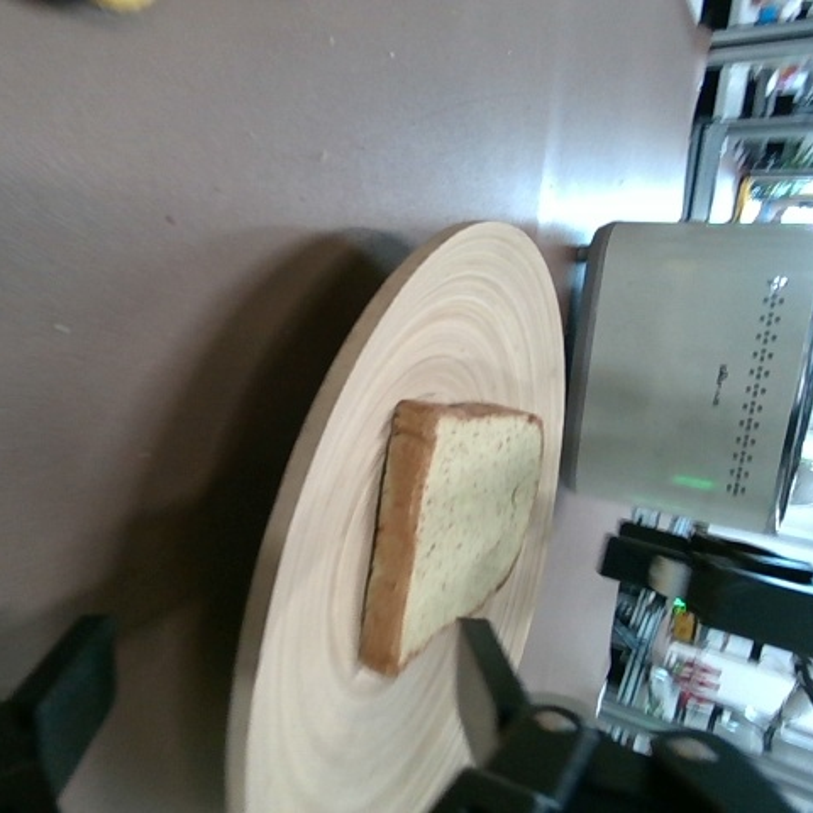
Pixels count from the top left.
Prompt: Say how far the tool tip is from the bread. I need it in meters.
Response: Approx. 0.126 m

